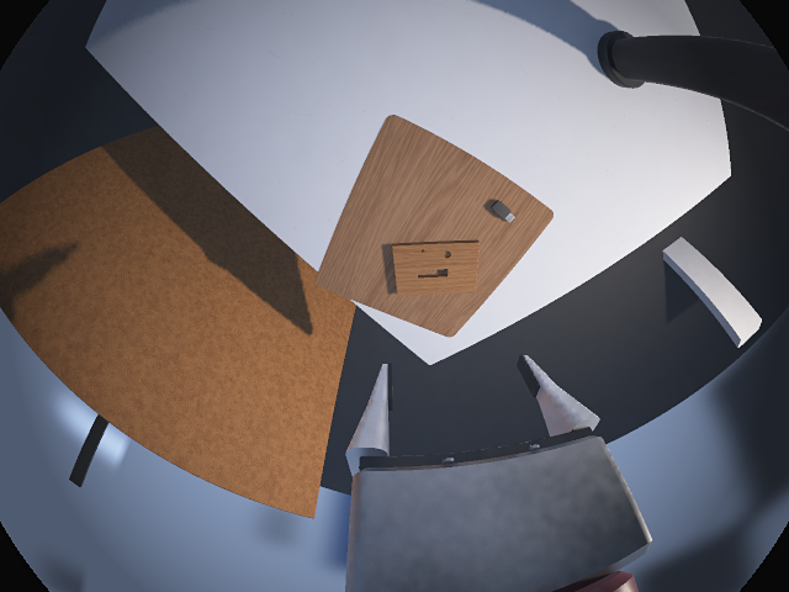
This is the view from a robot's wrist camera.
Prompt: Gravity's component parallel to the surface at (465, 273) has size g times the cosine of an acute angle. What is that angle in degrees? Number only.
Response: 90

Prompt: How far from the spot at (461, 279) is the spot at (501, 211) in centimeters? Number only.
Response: 13.1

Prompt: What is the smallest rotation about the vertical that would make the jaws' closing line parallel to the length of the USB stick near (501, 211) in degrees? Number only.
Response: 36

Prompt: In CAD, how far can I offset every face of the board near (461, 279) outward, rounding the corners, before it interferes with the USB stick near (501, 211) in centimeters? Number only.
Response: 5.1

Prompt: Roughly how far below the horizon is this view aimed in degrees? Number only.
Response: 51

